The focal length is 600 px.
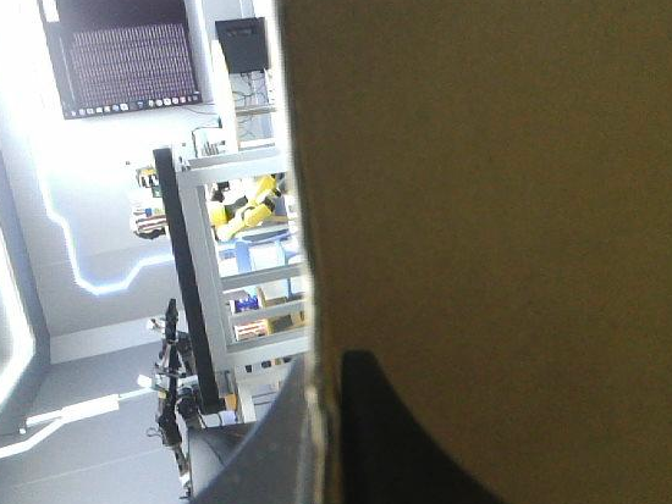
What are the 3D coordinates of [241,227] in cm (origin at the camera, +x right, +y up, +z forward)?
(-63.5, 16.5, 403.8)

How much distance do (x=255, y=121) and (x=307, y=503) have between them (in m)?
4.236

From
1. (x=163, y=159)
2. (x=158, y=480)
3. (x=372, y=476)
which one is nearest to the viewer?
(x=372, y=476)

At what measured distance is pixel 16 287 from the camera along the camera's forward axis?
4566mm

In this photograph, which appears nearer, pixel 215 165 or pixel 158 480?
pixel 215 165

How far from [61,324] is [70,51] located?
211.7cm

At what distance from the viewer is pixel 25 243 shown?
182.74 inches

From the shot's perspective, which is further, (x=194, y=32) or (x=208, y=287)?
(x=194, y=32)

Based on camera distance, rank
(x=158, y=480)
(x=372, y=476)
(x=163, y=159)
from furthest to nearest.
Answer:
(x=158, y=480) > (x=163, y=159) > (x=372, y=476)

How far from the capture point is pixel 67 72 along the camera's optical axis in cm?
440.5

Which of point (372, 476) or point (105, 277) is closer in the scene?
point (372, 476)

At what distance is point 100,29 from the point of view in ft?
14.413

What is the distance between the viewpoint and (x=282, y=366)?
6.850 ft

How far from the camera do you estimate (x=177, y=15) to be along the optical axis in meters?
4.495

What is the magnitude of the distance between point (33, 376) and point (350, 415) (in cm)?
523.1

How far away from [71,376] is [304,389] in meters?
5.200

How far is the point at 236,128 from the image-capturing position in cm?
383.8

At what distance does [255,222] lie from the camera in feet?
13.227

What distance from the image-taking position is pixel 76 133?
4.535m

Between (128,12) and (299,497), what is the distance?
4.933m

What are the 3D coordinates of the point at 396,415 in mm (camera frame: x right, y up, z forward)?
(9, -24, 91)

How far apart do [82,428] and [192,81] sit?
2.675m

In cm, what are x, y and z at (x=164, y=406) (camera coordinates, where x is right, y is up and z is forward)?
(-53.9, -48.7, 191.3)
